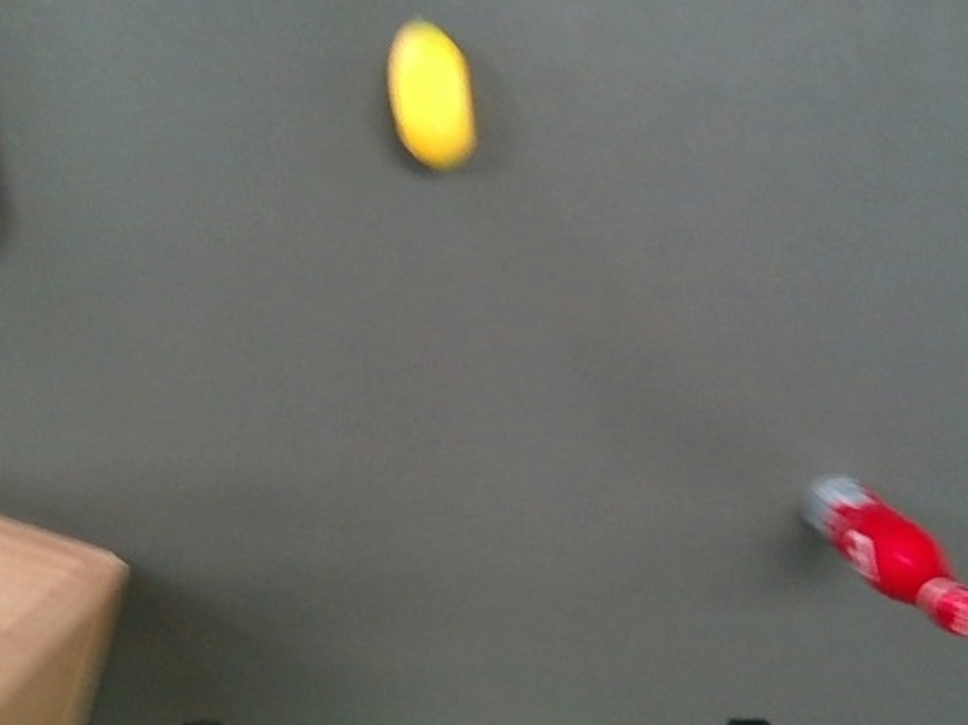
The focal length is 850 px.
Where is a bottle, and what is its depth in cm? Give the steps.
Pixel: (891, 554)
Opposite edges: (872, 585), (926, 530)
Size in pixels = √((926 − 872)² + (585 − 530)²) = 77 px
Real size ≈ 5.2 cm
Depth = focal length × real size ÷ size in pixels = 850 × 5.2 ÷ 77 = 57.4 cm
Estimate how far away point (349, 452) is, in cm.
63.3
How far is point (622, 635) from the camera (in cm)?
68.9
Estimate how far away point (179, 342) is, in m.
0.60
